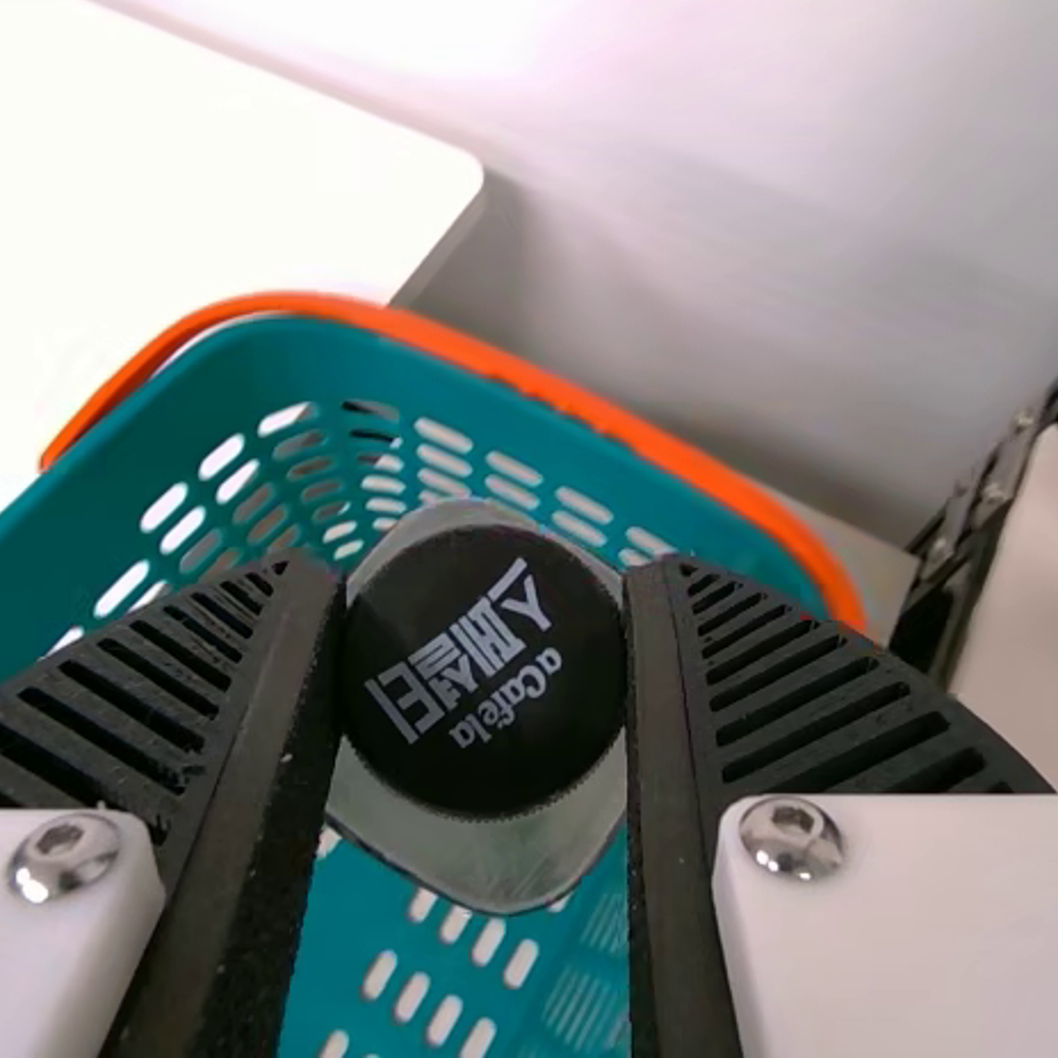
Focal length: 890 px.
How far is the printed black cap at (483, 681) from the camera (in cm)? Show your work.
Physical span ≈ 3.7 cm
Edge pixels: (483, 525), (483, 815)
Span in pixels = 815 - 525 = 290 px
Depth = focal length × physical span / span in pixels = 890 × 3.7 / 290 = 11.4 cm
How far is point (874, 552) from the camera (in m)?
0.515
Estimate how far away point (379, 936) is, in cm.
41.0
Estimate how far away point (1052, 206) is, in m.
0.495
